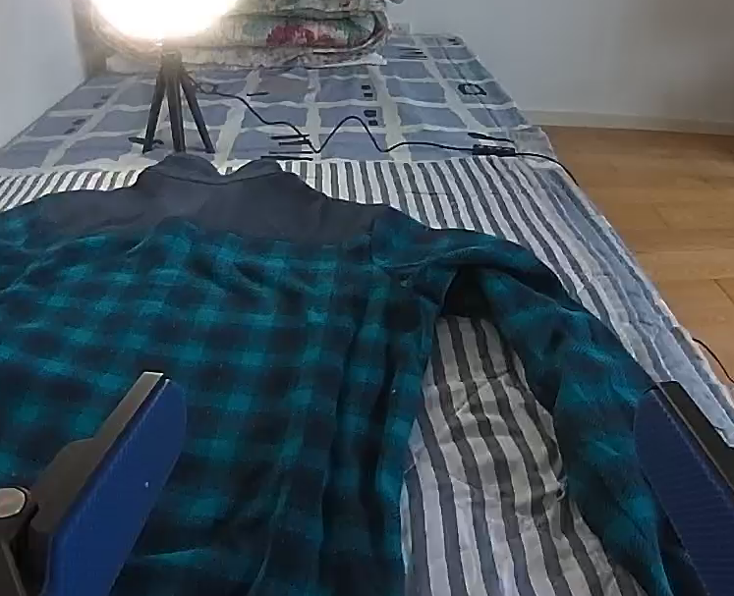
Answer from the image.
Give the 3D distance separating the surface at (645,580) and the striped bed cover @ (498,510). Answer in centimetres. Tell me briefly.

Around 11.1 centimetres.

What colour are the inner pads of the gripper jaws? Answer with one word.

Blue

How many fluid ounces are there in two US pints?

There are 32 US fluid ounces in two US pints.

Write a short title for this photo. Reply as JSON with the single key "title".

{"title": "Plaid Shirt Laid Out on a Bed"}

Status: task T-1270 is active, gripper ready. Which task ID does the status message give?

The status message gives the task ID T-1270.

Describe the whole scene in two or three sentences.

A plaid shirt with a dark yoke is spread out on a bed with striped and checked covers, and the two jaws of a gripper show at the lower edges of the view. Behind the shirt, a bright lamp stands on a small tripod in front of some folded bedding. A wooden floor and a pale wall can be seen to the right.

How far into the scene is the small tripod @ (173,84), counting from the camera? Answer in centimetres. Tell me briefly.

78.4 centimetres.

